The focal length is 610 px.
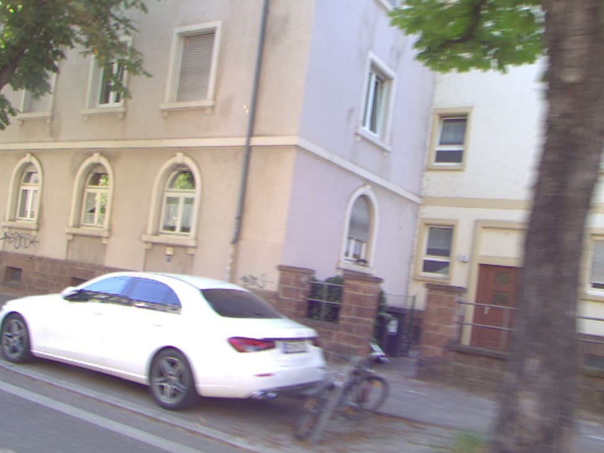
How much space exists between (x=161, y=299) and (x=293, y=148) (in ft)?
19.0

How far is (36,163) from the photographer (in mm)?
17466

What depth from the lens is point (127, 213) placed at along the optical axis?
15057 mm

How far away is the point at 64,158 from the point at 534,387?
48.5 feet

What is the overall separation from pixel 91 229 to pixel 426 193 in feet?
29.7

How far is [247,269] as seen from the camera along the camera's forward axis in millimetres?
12643

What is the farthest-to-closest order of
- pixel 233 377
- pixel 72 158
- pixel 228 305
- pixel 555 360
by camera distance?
pixel 72 158 > pixel 228 305 > pixel 233 377 > pixel 555 360

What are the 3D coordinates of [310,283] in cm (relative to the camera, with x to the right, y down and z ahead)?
(19, 110, 1218)

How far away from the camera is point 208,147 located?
44.9 ft

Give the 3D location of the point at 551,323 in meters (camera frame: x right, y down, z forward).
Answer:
(2.07, 0.77, 4.93)

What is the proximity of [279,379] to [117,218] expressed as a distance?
9770 mm

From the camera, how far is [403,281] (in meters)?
16.7

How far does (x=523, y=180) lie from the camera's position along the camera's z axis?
1568cm

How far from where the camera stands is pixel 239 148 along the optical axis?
43.4 ft

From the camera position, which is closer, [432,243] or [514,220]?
[514,220]

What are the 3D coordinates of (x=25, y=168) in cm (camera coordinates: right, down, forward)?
(-781, -155, 1795)

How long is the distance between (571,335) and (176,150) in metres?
11.0

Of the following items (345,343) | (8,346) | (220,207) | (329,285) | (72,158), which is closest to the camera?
(8,346)

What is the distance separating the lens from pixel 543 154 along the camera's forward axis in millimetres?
5182

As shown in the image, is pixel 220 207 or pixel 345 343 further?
pixel 220 207

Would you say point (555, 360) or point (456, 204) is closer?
point (555, 360)

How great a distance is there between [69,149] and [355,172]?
7.74 metres

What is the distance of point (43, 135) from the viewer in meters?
17.5
